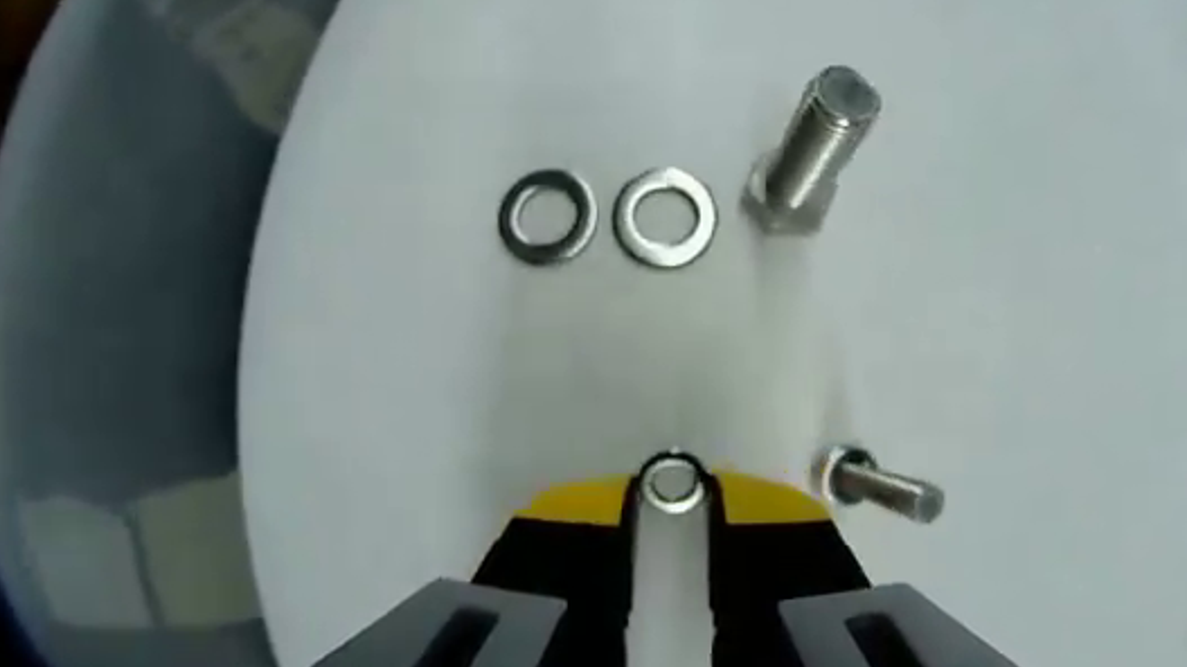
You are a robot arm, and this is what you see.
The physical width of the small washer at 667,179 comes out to 3.5cm.
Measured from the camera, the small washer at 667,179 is 16.6cm away.
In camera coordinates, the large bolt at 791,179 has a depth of 13.5cm.
